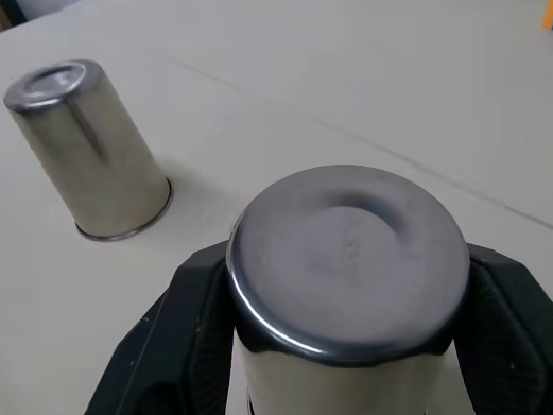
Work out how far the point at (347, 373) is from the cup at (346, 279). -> 0.6 in
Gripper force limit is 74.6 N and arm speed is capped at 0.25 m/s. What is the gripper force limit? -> 74.6 N
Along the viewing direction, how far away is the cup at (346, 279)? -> 2.9 in
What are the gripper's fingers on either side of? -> An upside-down metal cup
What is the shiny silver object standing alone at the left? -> It is a metal cup turned upside down.
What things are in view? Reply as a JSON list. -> ["metal cup", "metal cup", "black gripper fingers", "white surface"]
